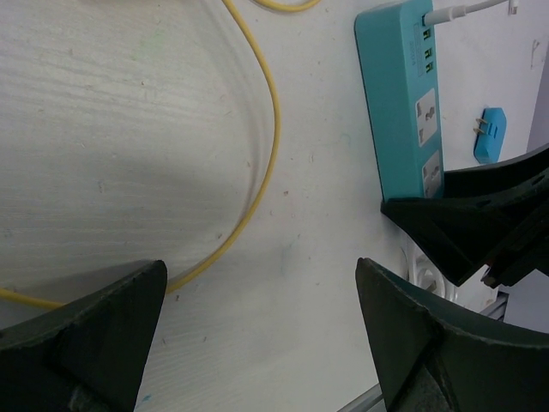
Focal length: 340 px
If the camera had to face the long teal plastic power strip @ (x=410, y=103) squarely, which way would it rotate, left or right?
Right
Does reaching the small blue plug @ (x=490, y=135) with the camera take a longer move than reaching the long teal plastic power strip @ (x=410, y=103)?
Yes
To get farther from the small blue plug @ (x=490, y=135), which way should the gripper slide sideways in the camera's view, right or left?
Left
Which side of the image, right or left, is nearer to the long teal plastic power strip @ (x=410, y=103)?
Right
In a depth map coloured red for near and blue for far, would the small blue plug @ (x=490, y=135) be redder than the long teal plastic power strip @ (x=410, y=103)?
No
